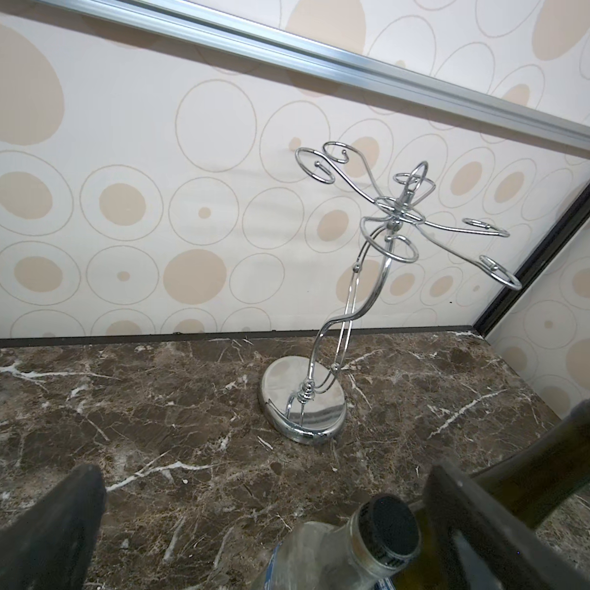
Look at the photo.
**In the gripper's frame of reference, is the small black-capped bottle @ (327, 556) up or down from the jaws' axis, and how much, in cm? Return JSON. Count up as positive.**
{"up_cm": -12.6}

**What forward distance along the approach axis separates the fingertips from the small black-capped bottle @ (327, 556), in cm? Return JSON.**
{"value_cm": 4.4}

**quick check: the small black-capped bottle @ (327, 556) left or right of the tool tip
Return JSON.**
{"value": "right"}

